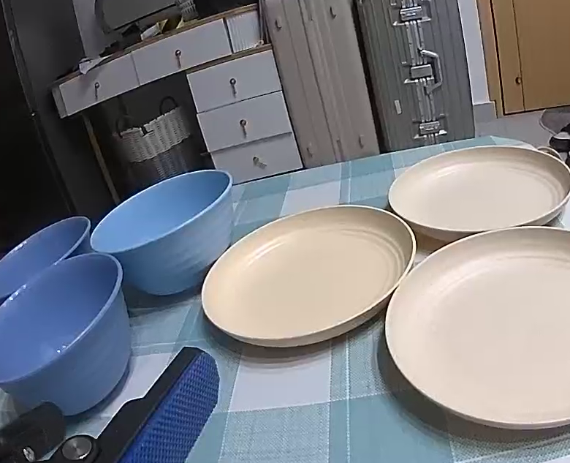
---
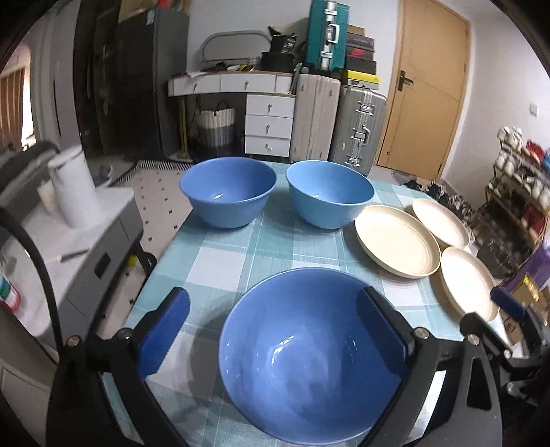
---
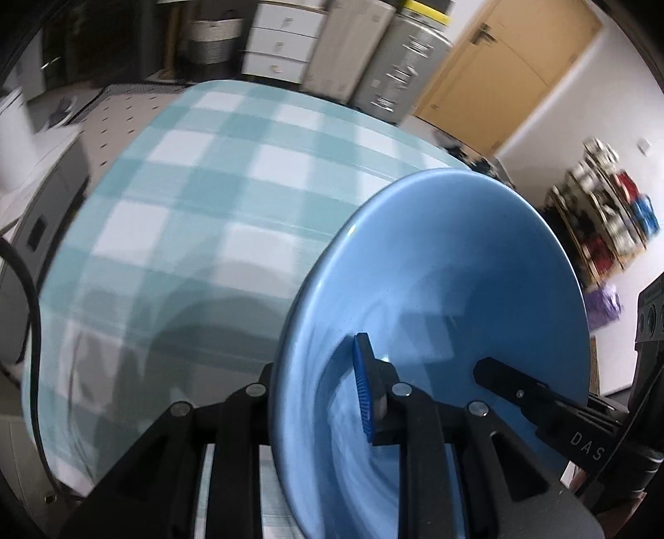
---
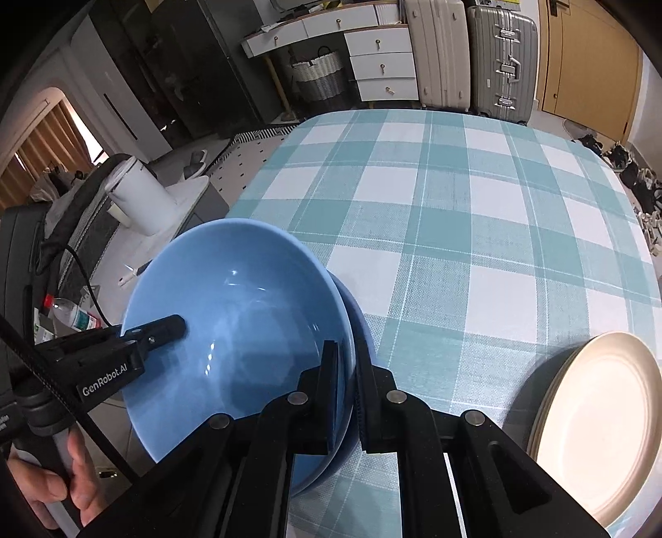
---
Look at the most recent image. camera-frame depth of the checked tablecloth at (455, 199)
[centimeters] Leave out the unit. 27.0
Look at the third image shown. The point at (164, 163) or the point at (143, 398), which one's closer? point at (143, 398)
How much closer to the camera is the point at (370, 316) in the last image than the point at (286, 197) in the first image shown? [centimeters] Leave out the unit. 36.2
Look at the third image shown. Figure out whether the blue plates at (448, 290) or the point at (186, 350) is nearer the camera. blue plates at (448, 290)
